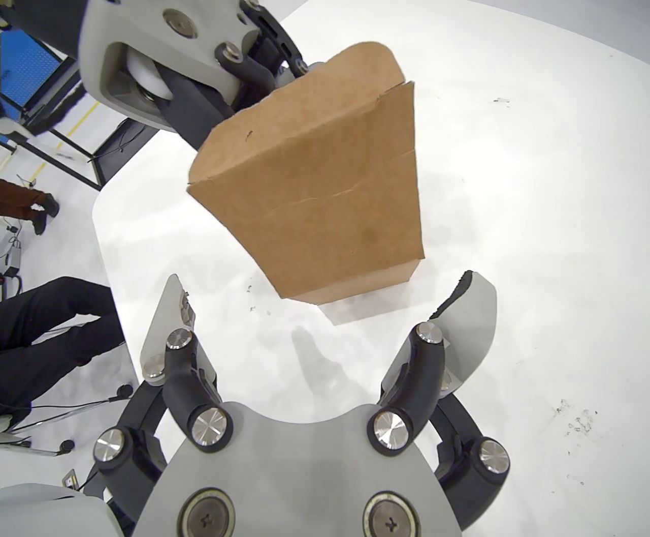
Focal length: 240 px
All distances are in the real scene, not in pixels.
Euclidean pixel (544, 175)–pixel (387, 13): 315 mm
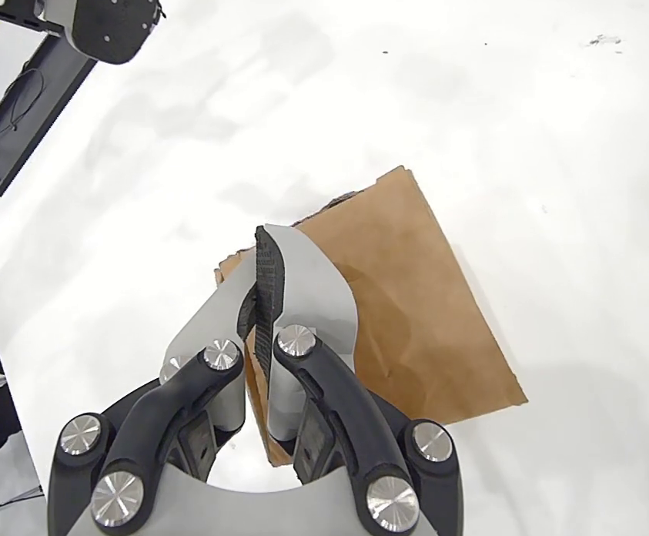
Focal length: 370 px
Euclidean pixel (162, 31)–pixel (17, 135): 1052 mm
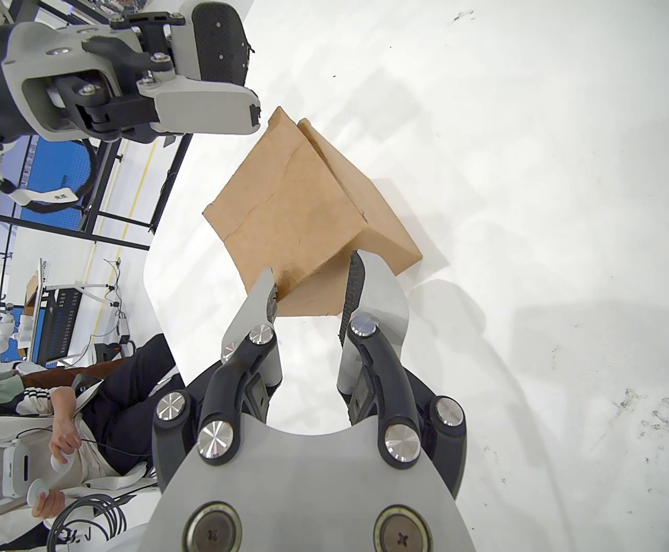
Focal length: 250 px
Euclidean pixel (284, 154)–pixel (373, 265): 77 mm
